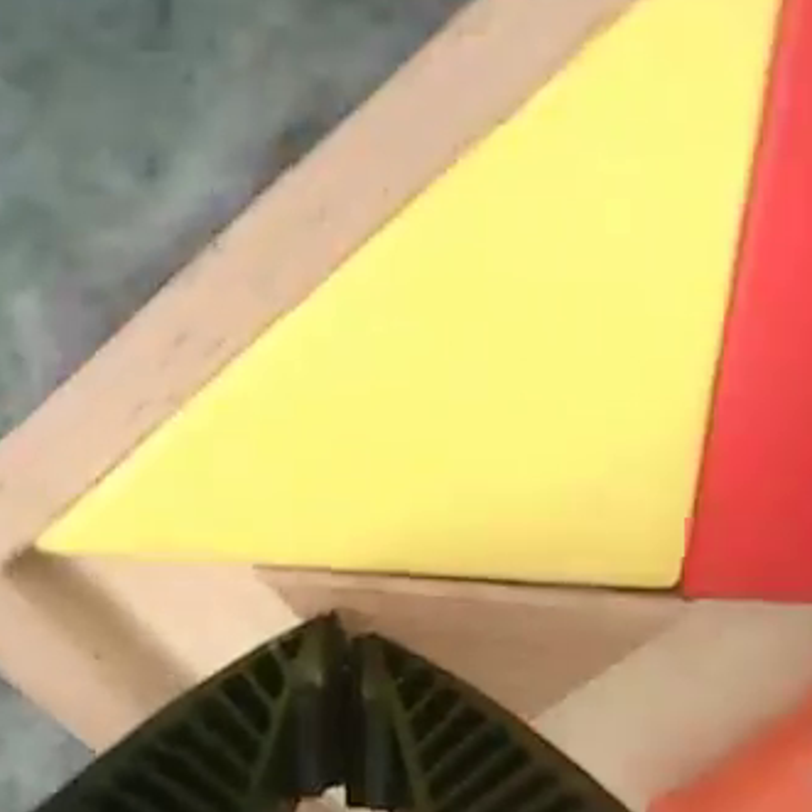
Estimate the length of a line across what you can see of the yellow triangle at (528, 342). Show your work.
Real size ≈ 4.6 cm
Edge pixels: (406, 206), (686, 519)
Size in the image = sqrt((686 - 406)^2 + (519 - 206)^2) = 420 px
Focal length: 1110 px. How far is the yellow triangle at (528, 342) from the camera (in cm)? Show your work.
Depth = focal length * real size / size in the image = 1110 * 4.6 / 420 = 12.2 cm
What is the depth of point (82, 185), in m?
0.117
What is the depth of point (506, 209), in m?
0.110
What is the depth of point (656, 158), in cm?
10.9
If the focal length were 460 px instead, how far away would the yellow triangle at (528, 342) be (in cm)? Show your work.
Depth = focal length * real size / size in the image = 460 * 4.6 / 420 = 5.0 cm
